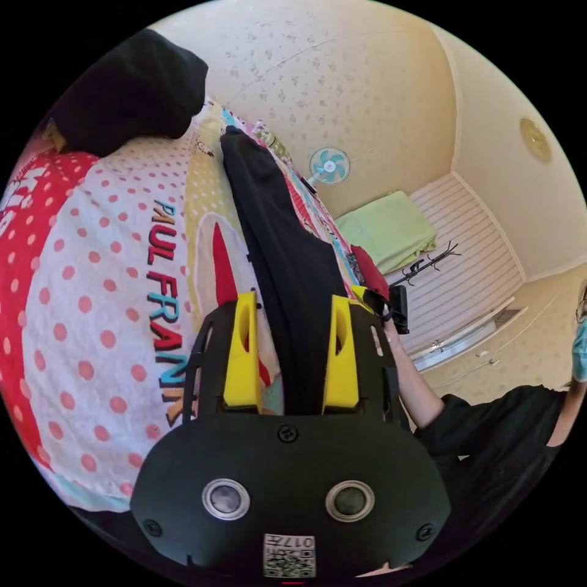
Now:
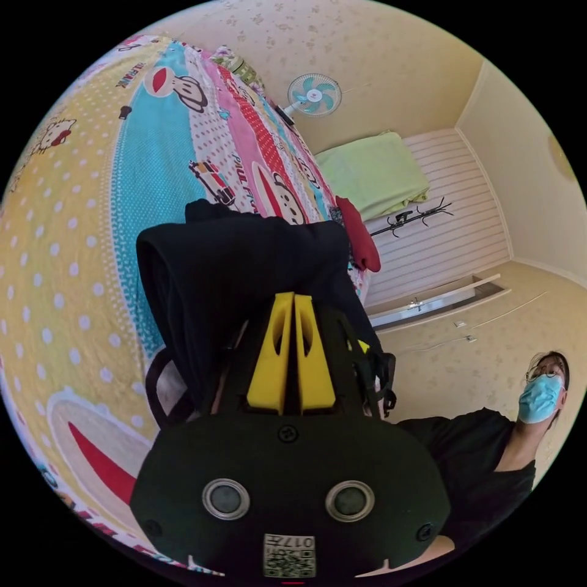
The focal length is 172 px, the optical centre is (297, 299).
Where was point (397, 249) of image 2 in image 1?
[415, 299]
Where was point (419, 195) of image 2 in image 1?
[429, 243]
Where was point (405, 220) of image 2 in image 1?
[418, 268]
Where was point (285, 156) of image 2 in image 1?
[310, 212]
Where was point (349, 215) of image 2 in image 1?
[362, 258]
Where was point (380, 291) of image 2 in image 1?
[404, 342]
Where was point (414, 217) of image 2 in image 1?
[426, 265]
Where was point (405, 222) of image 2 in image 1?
[419, 270]
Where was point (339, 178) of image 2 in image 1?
[356, 238]
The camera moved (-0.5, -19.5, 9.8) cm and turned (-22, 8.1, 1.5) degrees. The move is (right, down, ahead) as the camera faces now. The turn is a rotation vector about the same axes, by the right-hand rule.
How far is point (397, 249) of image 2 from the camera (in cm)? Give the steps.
In image 1: (415, 299)
Lens distortion: too large to triangulate
Depth by eye ≈ 192.0 cm
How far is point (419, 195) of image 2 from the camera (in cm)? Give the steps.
In image 1: (429, 243)
Lens distortion: too large to triangulate
Depth by eye ≈ 155.0 cm
